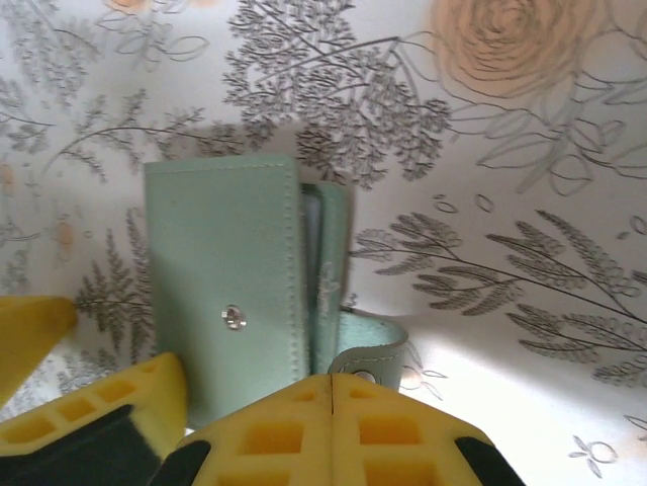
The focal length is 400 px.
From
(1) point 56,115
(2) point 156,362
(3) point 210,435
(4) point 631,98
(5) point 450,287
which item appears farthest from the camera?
(1) point 56,115

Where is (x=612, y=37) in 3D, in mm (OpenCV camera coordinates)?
(65, -47, 89)

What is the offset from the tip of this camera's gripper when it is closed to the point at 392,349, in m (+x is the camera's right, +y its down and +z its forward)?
(0.017, -0.006, 0.017)

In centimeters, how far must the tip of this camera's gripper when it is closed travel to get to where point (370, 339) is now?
3.5

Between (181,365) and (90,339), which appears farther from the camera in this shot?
(90,339)

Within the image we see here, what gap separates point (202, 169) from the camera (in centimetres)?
12.8

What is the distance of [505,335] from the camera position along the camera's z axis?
0.354 ft

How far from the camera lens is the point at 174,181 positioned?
13.5cm

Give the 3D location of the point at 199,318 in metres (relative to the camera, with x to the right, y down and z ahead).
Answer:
(-0.044, 0.026, 0.136)

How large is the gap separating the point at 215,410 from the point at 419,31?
0.137 m

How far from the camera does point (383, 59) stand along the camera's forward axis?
4.46 inches

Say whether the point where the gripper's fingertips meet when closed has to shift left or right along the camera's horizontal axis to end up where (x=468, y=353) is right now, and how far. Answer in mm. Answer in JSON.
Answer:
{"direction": "right", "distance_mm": 40}

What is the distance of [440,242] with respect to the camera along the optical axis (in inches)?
4.45

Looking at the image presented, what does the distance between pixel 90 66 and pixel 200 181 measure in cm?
9.6

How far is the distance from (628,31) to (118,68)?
0.175m

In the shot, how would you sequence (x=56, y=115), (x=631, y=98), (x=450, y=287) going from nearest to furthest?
(x=631, y=98)
(x=450, y=287)
(x=56, y=115)

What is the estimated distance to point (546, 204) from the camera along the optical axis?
9.9 centimetres

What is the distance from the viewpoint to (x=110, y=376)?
13.0 centimetres

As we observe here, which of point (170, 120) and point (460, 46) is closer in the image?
point (460, 46)

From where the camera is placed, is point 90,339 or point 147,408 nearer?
point 147,408

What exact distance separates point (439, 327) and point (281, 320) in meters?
0.047

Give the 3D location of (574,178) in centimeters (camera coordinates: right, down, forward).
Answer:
(6.1, -1.6, 9.6)

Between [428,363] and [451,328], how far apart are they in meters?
0.014

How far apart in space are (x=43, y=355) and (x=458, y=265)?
204mm

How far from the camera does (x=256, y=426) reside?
0.070 meters

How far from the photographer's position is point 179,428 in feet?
0.443

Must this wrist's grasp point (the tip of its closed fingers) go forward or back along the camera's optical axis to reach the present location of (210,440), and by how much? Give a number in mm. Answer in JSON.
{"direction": "back", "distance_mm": 30}
